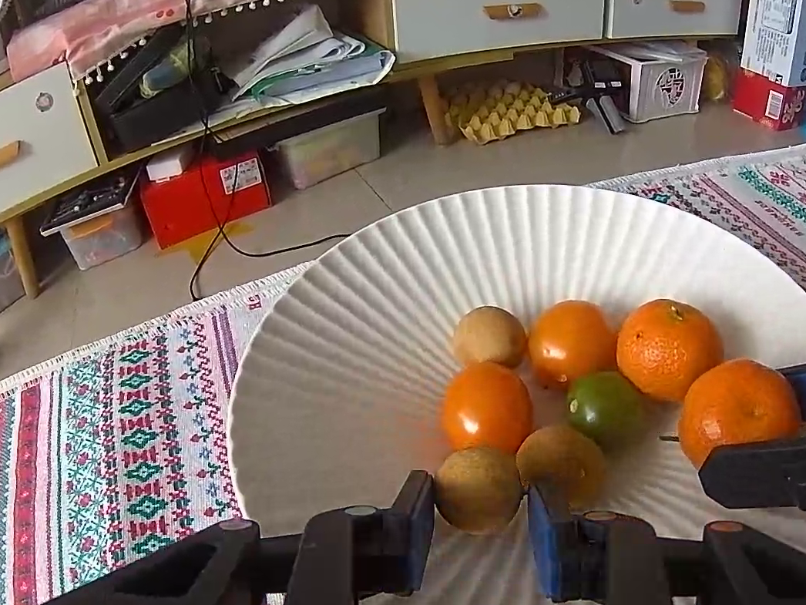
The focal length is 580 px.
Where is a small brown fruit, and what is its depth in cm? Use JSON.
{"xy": [479, 490], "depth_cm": 14.3}
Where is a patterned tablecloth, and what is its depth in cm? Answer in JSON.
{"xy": [73, 431], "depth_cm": 21.3}
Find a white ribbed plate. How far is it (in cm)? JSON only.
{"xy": [343, 369], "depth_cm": 20.1}
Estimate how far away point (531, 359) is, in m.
0.207
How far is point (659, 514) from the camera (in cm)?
16.8
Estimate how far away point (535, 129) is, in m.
1.186
